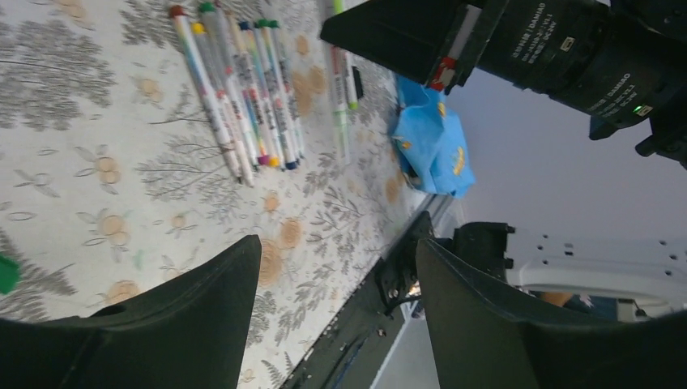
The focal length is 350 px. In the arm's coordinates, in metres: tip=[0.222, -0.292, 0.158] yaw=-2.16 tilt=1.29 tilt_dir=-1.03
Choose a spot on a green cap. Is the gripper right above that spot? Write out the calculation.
Green cap: pixel (8, 265)
Spot straight below the gripper: (156, 247)
Error right in the image ≈ -0.073 m
Error up in the image ≈ -0.011 m
Image right, in the arm's axes = (cos(yaw), sin(yaw)) = (cos(-2.16), sin(-2.16)) = (-0.556, -0.831)
Image up, in the arm's axes = (-sin(yaw), cos(yaw)) = (0.831, -0.556)
Move = error right × image right + error up × image up = -0.073 × (-0.556, -0.831) + (-0.011) × (0.831, -0.556) = (0.031, 0.067) m
Target = tip + move = (0.222, -0.292) + (0.031, 0.067) = (0.253, -0.225) m
Distance to move = √(0.031² + 0.067²) = 0.074 m
Lined up (within 0.02 m)? 0.074 ≥ 0.02, so no
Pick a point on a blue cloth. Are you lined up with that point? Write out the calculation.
Blue cloth: pixel (428, 137)
Spot straight below the gripper: (156, 247)
Error right in the image ≈ 0.369 m
Error up in the image ≈ 0.180 m
Image right, in the arm's axes = (cos(yaw), sin(yaw)) = (cos(-2.16), sin(-2.16)) = (-0.556, -0.831)
Image up, in the arm's axes = (-sin(yaw), cos(yaw)) = (0.831, -0.556)
Move = error right × image right + error up × image up = 0.369 × (-0.556, -0.831) + 0.180 × (0.831, -0.556) = (-0.056, -0.407) m
Target = tip + move = (0.222, -0.292) + (-0.056, -0.407) = (0.166, -0.699) m
Distance to move = √((-0.056)² + (-0.407)²) = 0.411 m
Lined up (within 0.02 m)? 0.411 ≥ 0.02, so no
